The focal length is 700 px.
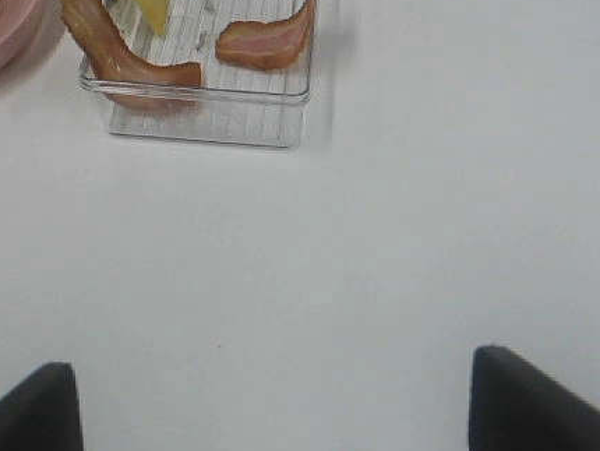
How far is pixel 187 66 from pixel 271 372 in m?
0.208

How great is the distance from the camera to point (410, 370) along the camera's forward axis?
351mm

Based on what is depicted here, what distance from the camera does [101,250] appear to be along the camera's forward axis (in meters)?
0.381

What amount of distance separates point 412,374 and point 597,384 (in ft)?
0.296

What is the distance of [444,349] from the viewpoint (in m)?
0.359

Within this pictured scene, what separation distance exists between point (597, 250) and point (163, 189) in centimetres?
24.7

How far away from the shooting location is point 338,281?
0.378 meters

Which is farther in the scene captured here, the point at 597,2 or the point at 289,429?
the point at 597,2

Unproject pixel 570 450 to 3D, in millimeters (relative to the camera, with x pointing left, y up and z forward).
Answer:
(-32, -27, 87)

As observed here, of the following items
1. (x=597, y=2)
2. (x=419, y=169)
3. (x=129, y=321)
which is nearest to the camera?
(x=129, y=321)

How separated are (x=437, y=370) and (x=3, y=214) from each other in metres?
0.252

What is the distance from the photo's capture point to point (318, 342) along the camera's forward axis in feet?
1.171

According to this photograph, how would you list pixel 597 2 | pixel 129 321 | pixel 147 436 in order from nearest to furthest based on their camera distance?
pixel 147 436
pixel 129 321
pixel 597 2

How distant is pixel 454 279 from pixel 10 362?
234mm

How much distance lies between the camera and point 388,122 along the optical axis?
44.5 centimetres

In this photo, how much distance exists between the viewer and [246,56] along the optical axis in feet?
1.509

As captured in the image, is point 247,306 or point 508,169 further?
point 508,169

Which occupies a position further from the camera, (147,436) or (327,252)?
(327,252)

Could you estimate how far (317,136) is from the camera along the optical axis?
435 millimetres

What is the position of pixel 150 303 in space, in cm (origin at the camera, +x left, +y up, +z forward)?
(7.9, -4.1, 36.4)

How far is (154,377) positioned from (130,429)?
0.088ft

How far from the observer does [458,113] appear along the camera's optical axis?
451mm

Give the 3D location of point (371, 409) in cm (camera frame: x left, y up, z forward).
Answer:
(-3.4, -8.9, 33.9)
